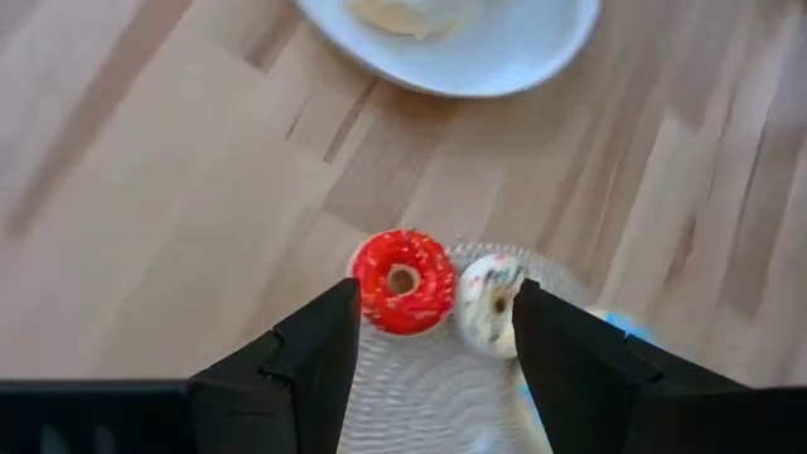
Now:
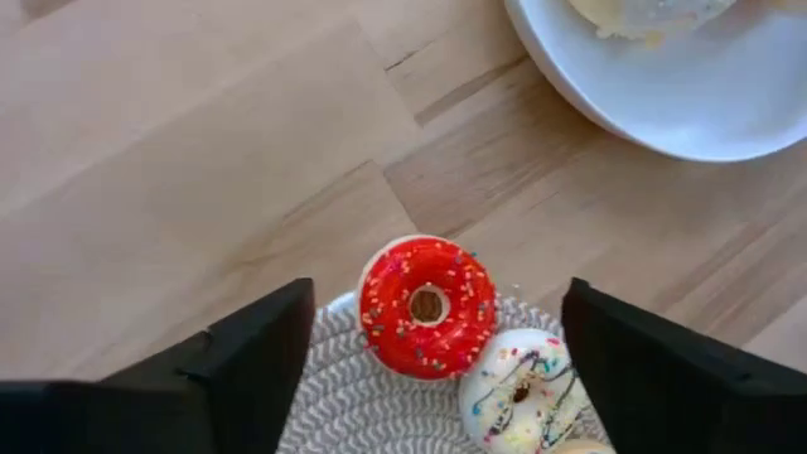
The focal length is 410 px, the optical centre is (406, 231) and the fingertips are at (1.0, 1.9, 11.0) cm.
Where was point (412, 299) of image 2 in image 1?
[389, 281]
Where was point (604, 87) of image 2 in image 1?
[439, 71]
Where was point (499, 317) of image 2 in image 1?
[458, 262]
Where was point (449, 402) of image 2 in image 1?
[457, 341]
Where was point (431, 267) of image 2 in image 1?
[390, 253]
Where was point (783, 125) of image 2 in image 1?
[568, 32]
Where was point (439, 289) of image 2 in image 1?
[403, 265]
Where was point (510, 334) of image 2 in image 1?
[469, 269]
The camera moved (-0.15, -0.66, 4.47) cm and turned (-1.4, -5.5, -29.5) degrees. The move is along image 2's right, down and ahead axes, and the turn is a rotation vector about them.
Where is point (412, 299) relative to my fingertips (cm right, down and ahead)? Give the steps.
Same point in image 1: (389, 281)
Lens distortion: small
Without the rotation = (389, 281) rotated by (1.4, 5.5, 29.5) degrees = (407, 266)
Parallax in y = 266 − 299 = -33 px
Pixels from centre = 266 − 231 = 35 px
Depth = (focal length × move down − pixels from centre × move ahead) / parallax = (410 × (-0.66) − 35 × 4.47) / (-33) = (-270.6 − 156.45) / (-33) = -427.05 / (-33) = 12.9 cm
Right of the camera = (x − centre x) × depth / focal length = (412 − 406) × 12.9 / 410 = 0.2 cm
Down from the camera = (y − centre y) × depth / focal length = (299 − 231) × 12.9 / 410 = 2.1 cm
Offset = (right, down, depth) − fingertips = (0.2, 2.1, 12.9) − (1.0, 1.9, 11.0) = (-0.8, 0.2, 1.9) cm
Between the fingers? no
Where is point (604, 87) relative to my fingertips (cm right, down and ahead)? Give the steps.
Same point in image 1: (439, 71)
Lens distortion: small
Without the rotation = (439, 71) rotated by (1.4, 5.5, 29.5) degrees = (558, 105)
Parallax in x = 558 − 604 = -46 px
Pixels from centre = 558 − 406 = 152 px
Depth = (focal length × move right − pixels from centre × move ahead) / parallax = (410 × (-0.15) − 152 × 4.47) / (-46) = (-61.5 − 679.44) / (-46) = -740.94 / (-46) = 16.1 cm
Right of the camera = (x − centre x) × depth / focal length = (604 − 406) × 16.1 / 410 = 7.8 cm
Down from the camera = (y − centre y) × depth / focal length = (87 − 231) × 16.1 / 410 = -5.7 cm
Offset = (right, down, depth) − fingertips = (7.8, -5.7, 16.1) − (1.0, 1.9, 11.0) = (6.8, -7.6, 5.1) cm
Between the fingers? no
